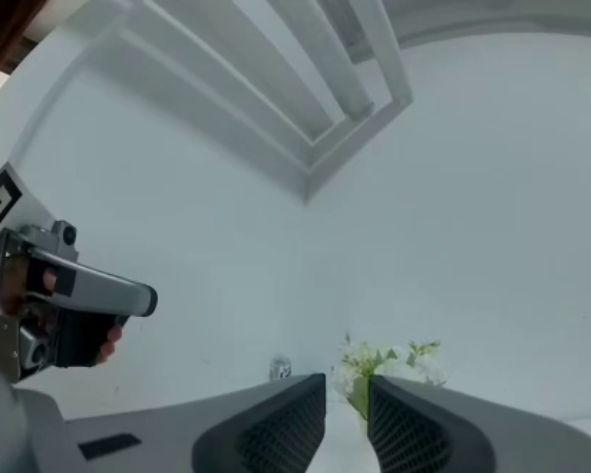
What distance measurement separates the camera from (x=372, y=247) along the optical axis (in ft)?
2.350

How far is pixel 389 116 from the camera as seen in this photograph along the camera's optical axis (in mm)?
835

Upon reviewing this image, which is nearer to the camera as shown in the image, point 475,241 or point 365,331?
point 475,241

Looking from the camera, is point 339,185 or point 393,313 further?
point 339,185

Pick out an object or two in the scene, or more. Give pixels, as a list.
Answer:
- flowers (385, 366)

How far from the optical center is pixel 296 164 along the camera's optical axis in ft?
3.248

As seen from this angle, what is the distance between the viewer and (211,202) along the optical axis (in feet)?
2.173

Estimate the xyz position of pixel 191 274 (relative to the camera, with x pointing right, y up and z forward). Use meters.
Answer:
(-0.284, -0.095, 0.579)

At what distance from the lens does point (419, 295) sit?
0.562 m

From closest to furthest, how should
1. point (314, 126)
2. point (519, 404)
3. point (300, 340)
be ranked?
point (519, 404), point (300, 340), point (314, 126)

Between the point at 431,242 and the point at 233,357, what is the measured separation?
27.97 inches

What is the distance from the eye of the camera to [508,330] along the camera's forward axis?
363 mm

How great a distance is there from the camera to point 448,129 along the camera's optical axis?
650 mm

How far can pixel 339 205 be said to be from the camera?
2.834ft

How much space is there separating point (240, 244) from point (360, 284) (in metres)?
0.421

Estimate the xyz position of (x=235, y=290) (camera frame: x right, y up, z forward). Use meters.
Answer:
(-0.187, -0.161, 0.666)

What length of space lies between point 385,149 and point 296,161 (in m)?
0.395

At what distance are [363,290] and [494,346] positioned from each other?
0.445 m
